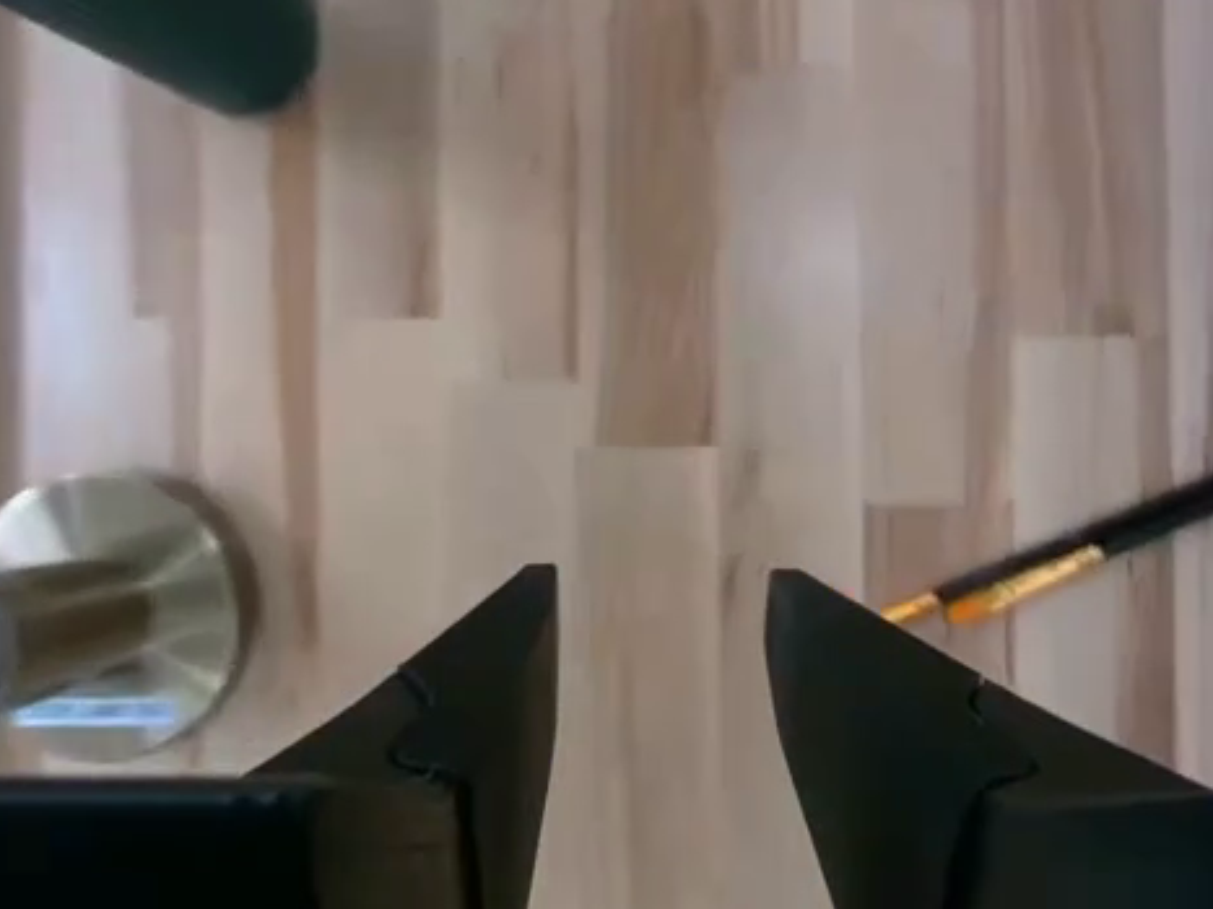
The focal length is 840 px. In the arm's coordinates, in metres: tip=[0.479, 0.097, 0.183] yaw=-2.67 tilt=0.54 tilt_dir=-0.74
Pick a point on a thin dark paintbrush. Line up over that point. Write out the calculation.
Thin dark paintbrush: pixel (972, 596)
Going straight down, the gripper lands at: (735, 611)
Offset right in the image ≈ 0.070 m
Offset up in the image ≈ 0.003 m
Image right, in the arm's axes = (cos(yaw), sin(yaw)) = (cos(-2.67), sin(-2.67)) = (-0.891, -0.454)
Image up, in the arm's axes = (-sin(yaw), cos(yaw)) = (0.454, -0.891)
Move = offset right × image right + offset up × image up = 0.070 × (-0.891, -0.454) + 0.003 × (0.454, -0.891) = (-0.061, -0.034) m
Goal = tip + move = (0.479, 0.097) + (-0.061, -0.034) = (0.418, 0.063) m
Distance to move = √((-0.061)² + (-0.034)²) = 0.070 m
Lined up before the move (within 0.02 m)? 0.070 ≥ 0.02, so no
